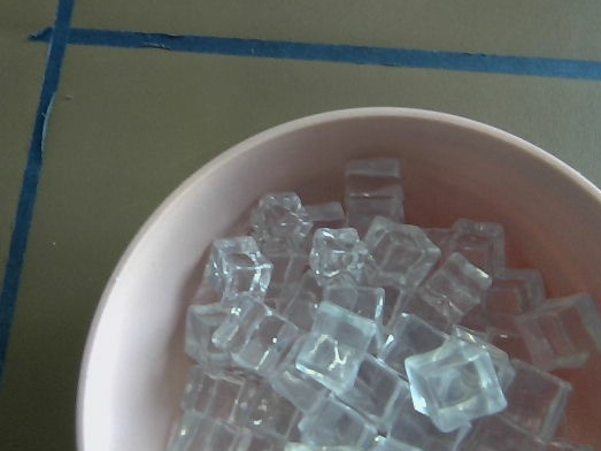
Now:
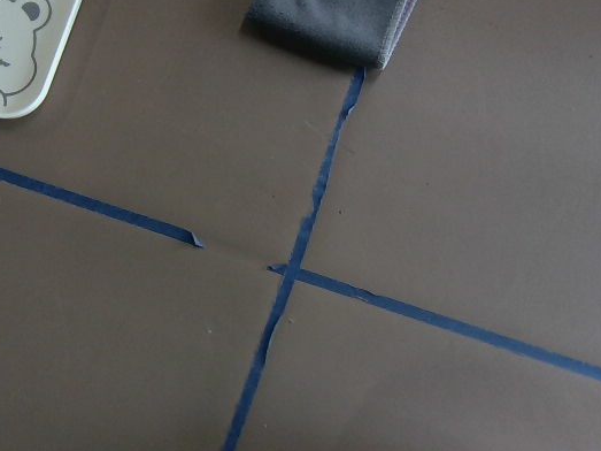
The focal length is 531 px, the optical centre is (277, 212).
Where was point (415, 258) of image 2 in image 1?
out of view
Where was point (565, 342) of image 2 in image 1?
[450, 32]
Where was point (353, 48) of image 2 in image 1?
out of view
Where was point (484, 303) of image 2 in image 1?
[323, 9]
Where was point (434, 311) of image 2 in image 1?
[258, 36]
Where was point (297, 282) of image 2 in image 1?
[69, 46]
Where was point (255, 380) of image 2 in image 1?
[32, 183]
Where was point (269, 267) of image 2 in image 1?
[31, 36]
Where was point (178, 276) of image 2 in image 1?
out of view
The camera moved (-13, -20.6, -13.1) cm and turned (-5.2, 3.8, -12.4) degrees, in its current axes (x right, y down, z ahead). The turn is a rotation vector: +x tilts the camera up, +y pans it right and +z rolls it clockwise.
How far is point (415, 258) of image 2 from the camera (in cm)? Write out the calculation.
Same point in image 1: out of view, so can't triangulate
Depth ≈ 42.3 cm
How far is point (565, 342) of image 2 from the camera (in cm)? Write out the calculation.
Same point in image 1: (450, 32)
Lens distortion: small
With the camera's turn undone = (450, 32) rotated by (5.2, -3.8, 12.4) degrees = (457, 20)
Parallax in y = 20 - 342 = -322 px
Pixels from centre = 20 - 212 = -192 px
Depth = (focal length · move down - pixels from centre · move ahead) / parallax = (531 · (-20.6) - (-192) · (-13.1)) / (-322) = (-10938.6 - 2515.2) / (-322) = -13453.8 / (-322) = 41.8 cm
